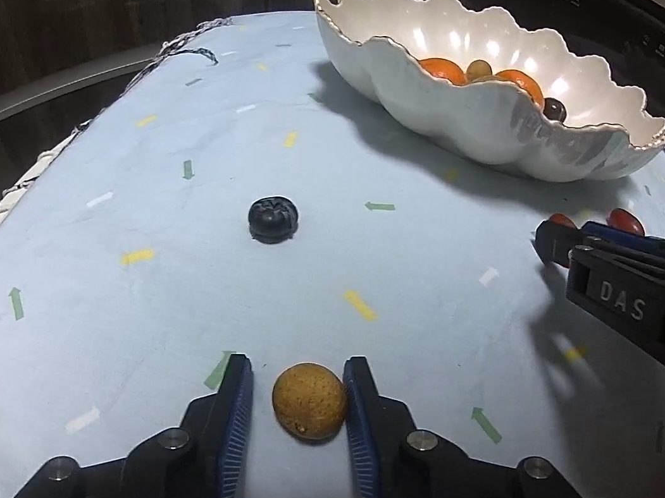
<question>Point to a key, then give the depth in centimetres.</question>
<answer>I don't see a key.</answer>
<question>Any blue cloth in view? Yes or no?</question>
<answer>yes</answer>
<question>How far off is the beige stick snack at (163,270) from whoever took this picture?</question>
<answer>The camera can't see the beige stick snack from here.</answer>
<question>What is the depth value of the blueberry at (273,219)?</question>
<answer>16.3 cm</answer>
